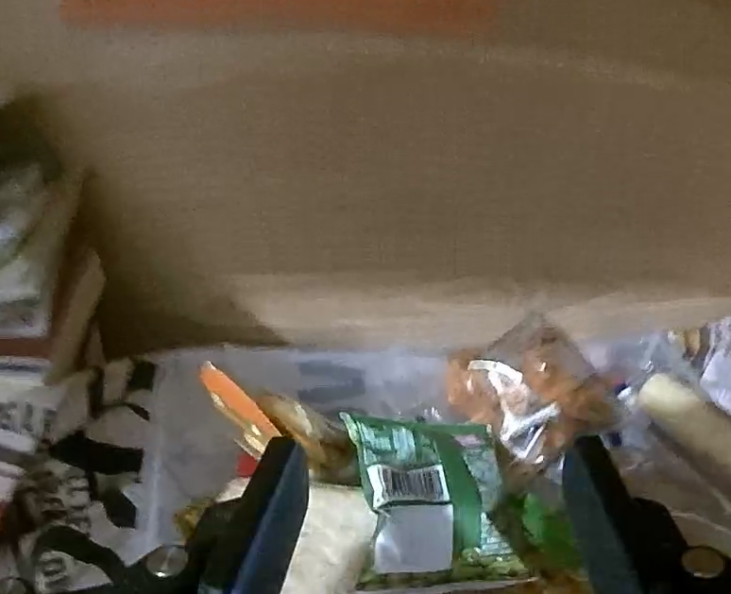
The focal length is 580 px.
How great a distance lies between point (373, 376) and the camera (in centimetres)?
34.4

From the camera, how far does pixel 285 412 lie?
0.187 meters

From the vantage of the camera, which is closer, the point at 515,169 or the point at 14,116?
the point at 14,116

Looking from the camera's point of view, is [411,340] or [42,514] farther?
[411,340]

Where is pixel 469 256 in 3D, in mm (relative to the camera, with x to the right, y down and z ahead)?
(60, -23, 330)

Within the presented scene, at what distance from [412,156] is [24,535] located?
262 mm

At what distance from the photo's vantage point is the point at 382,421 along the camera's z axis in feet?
0.640

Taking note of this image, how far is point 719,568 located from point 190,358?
0.712 ft

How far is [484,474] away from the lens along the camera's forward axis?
0.182m

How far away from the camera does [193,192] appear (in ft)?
0.917

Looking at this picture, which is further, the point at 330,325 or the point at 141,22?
the point at 330,325

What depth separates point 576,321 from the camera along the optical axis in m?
0.373

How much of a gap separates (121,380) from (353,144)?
155mm

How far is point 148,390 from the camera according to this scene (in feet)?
0.847

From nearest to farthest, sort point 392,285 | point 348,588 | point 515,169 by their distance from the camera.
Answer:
point 348,588
point 515,169
point 392,285

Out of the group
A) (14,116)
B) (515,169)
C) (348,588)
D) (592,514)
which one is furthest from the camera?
(515,169)

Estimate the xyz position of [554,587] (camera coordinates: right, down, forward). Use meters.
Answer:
(0.063, 0.102, 0.176)

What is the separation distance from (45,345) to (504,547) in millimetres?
177

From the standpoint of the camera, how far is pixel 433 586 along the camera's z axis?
0.517 ft

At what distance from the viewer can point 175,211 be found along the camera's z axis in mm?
283

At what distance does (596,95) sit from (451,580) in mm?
251

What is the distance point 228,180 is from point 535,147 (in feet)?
0.531

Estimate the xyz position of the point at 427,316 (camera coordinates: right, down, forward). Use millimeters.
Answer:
(37, 12, 349)
